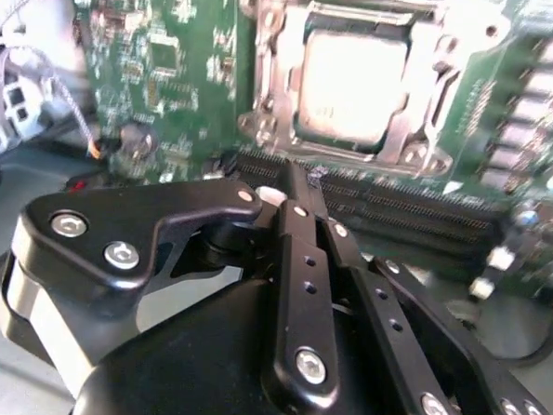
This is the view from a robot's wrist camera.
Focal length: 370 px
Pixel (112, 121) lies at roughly 21.6 centimetres from the camera.
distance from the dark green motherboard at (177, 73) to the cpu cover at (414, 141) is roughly 11.9 centimetres
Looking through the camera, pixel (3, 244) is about 19.5 centimetres away.
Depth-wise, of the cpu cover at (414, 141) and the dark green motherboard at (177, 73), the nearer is the cpu cover.
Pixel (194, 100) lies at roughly 19.0 centimetres from the camera.
